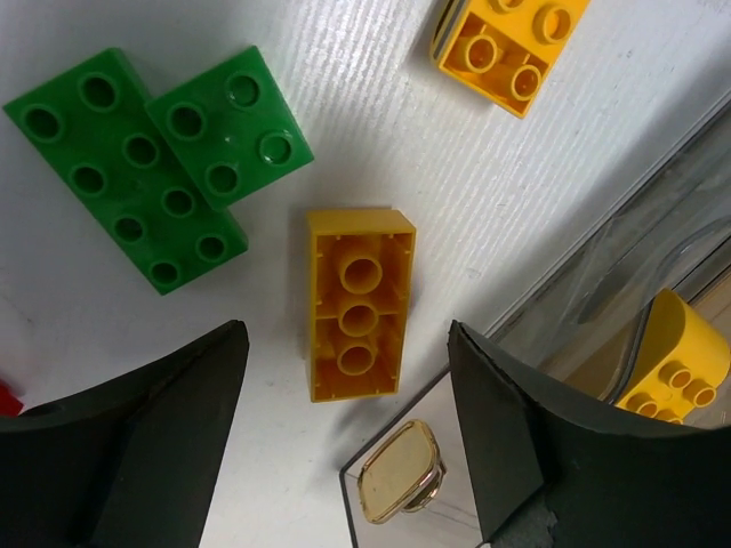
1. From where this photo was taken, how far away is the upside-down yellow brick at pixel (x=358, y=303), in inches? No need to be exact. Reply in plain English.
In this image, the depth of the upside-down yellow brick at pixel (x=358, y=303) is roughly 6 inches.
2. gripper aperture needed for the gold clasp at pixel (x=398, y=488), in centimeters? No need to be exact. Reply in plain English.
A grasp on the gold clasp at pixel (x=398, y=488) requires a jaw opening of about 3 centimeters.
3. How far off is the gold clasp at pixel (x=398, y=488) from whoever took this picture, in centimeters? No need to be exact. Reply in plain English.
The camera is separated from the gold clasp at pixel (x=398, y=488) by 16 centimeters.
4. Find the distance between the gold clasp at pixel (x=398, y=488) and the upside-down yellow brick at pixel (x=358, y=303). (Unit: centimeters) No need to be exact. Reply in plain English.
The upside-down yellow brick at pixel (x=358, y=303) lies at a distance from the gold clasp at pixel (x=398, y=488) of about 7 centimeters.
